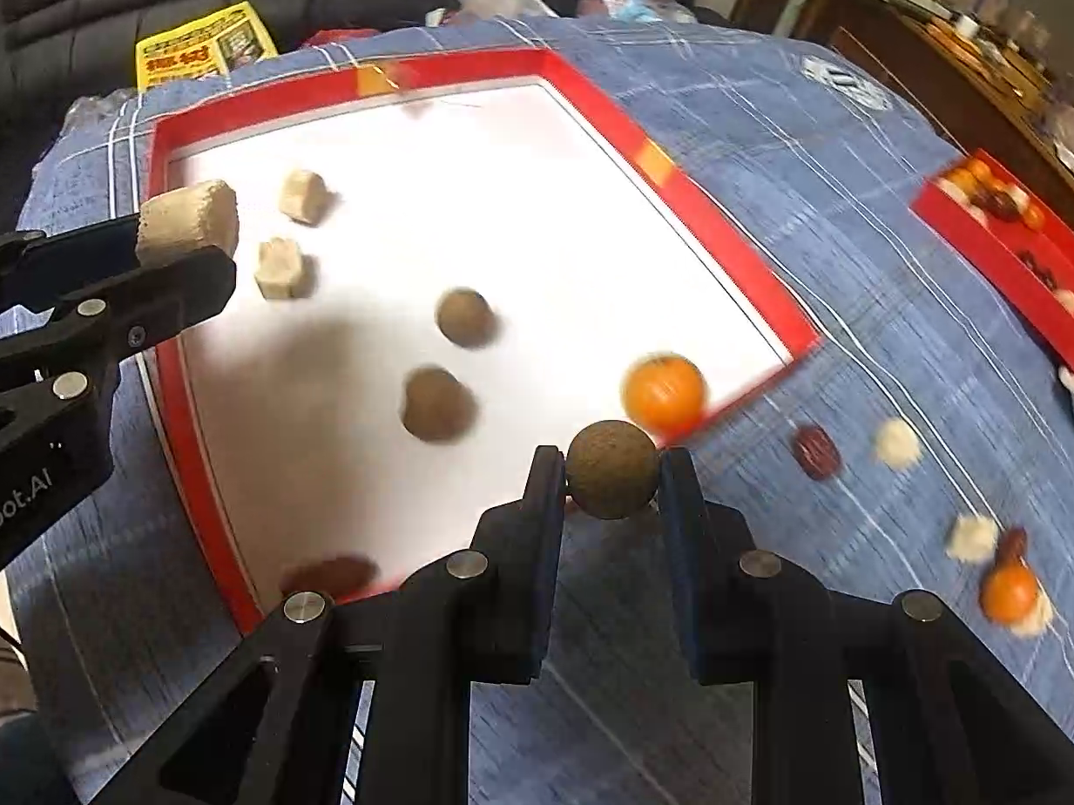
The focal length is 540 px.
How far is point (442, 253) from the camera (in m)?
0.235
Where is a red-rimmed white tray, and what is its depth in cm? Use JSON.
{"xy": [501, 175], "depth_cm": 27.7}
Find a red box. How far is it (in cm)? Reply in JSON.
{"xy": [995, 246], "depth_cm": 37.3}
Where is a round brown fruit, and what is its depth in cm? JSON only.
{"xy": [467, 321], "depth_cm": 19.8}
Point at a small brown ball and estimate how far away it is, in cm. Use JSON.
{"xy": [612, 458], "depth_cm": 11.3}
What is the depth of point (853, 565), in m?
0.207
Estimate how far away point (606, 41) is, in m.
0.411
